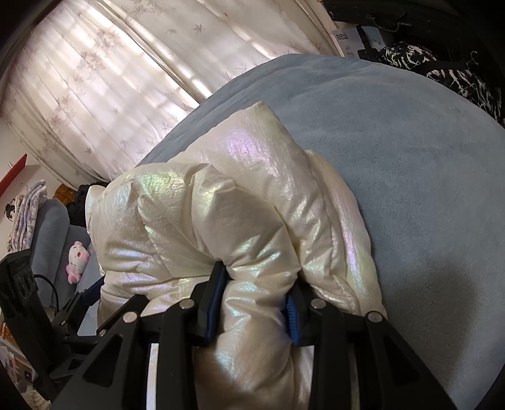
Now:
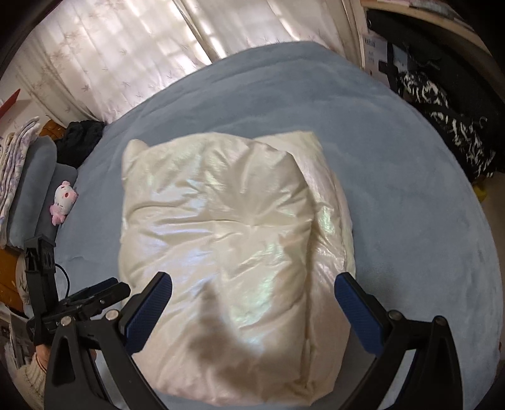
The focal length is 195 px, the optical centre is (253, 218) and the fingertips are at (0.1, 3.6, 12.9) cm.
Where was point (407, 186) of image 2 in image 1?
[437, 141]
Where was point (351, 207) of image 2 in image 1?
[363, 199]
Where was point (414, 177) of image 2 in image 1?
[440, 128]
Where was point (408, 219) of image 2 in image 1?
[458, 187]
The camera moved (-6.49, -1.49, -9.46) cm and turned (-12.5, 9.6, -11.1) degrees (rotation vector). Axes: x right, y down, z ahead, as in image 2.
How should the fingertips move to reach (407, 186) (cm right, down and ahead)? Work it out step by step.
Match in image 1: (437, 141)
Lens distortion: large, but it mostly cancels out here
Corrected for the turn = (437, 141) rotated by (12.5, -9.6, 11.1) degrees = (410, 136)
Shift in y = 136 - 186 = -50 px
Pixels from centre = 136 - 218 = -82 px
Depth = (focal length × move down - pixels from centre × move ahead) / shift = (195 × (-1.49) - (-82) × (-9.46)) / (-50) = (-290.55 - 775.72) / (-50) = -1066.27 / (-50) = 21.3 cm
Right of the camera ≈ 22.3 cm
Down from the camera ≈ -4.6 cm
Offset = (right, down, depth) - fingertips = (22.3, -4.6, 21.3) - (0.1, 3.6, 12.9) = (22.2, -8.2, 8.4) cm
Between the fingers? no
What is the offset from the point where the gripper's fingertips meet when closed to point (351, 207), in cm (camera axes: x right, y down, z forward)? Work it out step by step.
Match in image 1: (363, 199)
Lens distortion: large, but it mostly cancels out here
Corrected for the turn = (363, 199) rotated by (12.5, -9.6, 11.1) degrees = (332, 176)
Shift in y = 176 - 207 = -31 px
Pixels from centre = 176 - 218 = -42 px
Depth = (focal length × move down - pixels from centre × move ahead) / shift = (195 × (-1.49) - (-42) × (-9.46)) / (-31) = (-290.55 - 397.32) / (-31) = -687.87 / (-31) = 22.2 cm
Right of the camera ≈ 12.4 cm
Down from the camera ≈ -1.3 cm
Offset = (right, down, depth) - fingertips = (12.4, -1.3, 22.2) - (0.1, 3.6, 12.9) = (12.3, -4.9, 9.3) cm
Between the fingers? no
